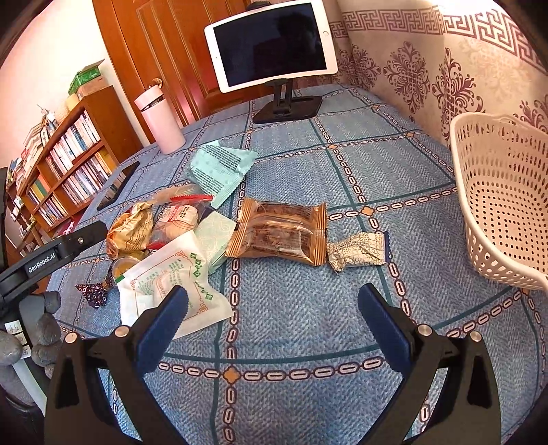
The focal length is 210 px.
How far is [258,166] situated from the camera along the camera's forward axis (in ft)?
0.917

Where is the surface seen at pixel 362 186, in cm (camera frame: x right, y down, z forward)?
(9.5, -4.2, 20.6)

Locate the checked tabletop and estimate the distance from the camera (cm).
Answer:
(308, 325), 13.3 cm

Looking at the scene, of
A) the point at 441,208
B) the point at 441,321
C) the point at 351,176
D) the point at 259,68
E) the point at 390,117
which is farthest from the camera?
the point at 259,68

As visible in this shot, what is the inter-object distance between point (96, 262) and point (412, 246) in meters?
0.413

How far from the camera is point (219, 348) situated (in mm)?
133

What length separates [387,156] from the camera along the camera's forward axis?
22.7 centimetres

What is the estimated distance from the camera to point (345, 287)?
0.468ft

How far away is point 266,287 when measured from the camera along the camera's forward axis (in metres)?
0.160

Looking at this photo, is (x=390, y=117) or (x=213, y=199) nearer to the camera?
(x=213, y=199)

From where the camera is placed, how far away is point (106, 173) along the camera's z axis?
90.8 cm

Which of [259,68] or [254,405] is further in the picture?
[259,68]

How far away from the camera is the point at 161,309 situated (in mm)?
80

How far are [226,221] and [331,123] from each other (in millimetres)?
254

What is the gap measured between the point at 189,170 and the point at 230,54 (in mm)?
265

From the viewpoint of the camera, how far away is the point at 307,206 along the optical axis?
0.624 feet

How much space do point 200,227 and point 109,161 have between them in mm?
1064

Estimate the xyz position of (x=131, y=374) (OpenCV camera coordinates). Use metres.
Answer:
(-0.043, 0.045, 0.041)
